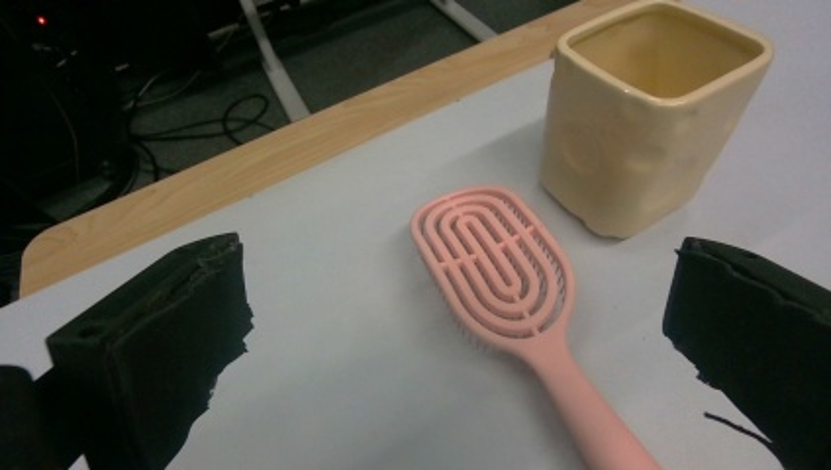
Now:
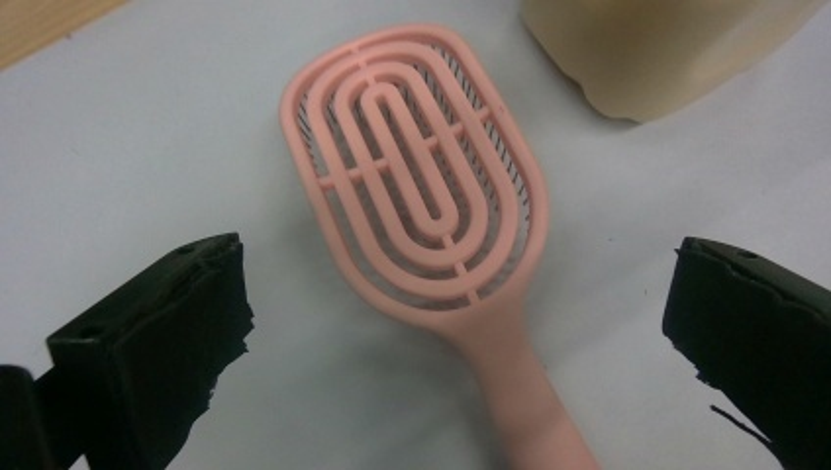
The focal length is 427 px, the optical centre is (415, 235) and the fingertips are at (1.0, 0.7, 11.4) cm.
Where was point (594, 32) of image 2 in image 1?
[587, 187]
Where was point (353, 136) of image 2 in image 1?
[455, 241]
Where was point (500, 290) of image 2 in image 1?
[551, 327]
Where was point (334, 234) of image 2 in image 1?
[452, 293]
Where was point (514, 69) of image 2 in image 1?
[540, 212]
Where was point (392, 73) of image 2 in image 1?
[473, 210]
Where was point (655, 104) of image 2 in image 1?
[628, 225]
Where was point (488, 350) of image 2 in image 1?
[549, 363]
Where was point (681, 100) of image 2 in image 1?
[642, 224]
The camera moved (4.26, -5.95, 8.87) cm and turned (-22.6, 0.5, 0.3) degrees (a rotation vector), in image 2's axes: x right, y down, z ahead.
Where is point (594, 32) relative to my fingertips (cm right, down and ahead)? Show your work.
Same point in image 1: (587, 187)
Lens distortion: small
With the camera's turn undone = (587, 187) rotated by (22.6, -0.5, -0.3) degrees = (605, -2)
Disparity in y = -2 − 32 = -34 px
Pixels from centre = -2 − 235 = -237 px
Depth = (focal length × move down − pixels from centre × move ahead) / disparity = (427 × (-5.95) − (-237) × 8.87) / (-34) = (-2540.65 − (-2102.19)) / (-34) = -438.46 / (-34) = 12.9 cm
Right of the camera = (x − centre x) × depth / focal length = (594 − 415) × 12.9 / 427 = 5.4 cm
Down from the camera = (y − centre y) × depth / focal length = (32 − 235) × 12.9 / 427 = -6.1 cm
Offset = (right, down, depth) − fingertips = (5.4, -6.1, 12.9) − (1.0, 0.7, 11.4) = (4.4, -6.8, 1.5) cm
Would closing now pinch that exact spot? no
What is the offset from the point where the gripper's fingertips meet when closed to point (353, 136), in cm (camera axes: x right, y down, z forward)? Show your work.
Same point in image 1: (455, 241)
Lens distortion: small
With the camera's turn undone = (455, 241) rotated by (22.6, -0.5, -0.3) degrees = (454, 64)
Disparity in x = 454 − 353 = 101 px
Pixels from centre = 454 − 415 = 39 px
Depth = (focal length × move right − pixels from centre × move ahead) / disparity = (427 × 4.26 − 39 × 8.87) / 101 = (1819.02 − 345.93) / 101 = 1473.09 / 101 = 14.6 cm
Right of the camera = (x − centre x) × depth / focal length = (353 − 415) × 14.6 / 427 = -2.1 cm
Down from the camera = (y − centre y) × depth / focal length = (136 − 235) × 14.6 / 427 = -3.4 cm
Offset = (right, down, depth) − fingertips = (-2.1, -3.4, 14.6) − (1.0, 0.7, 11.4) = (-3.1, -4.1, 3.2) cm
Would closing now pinch that exact spot? no
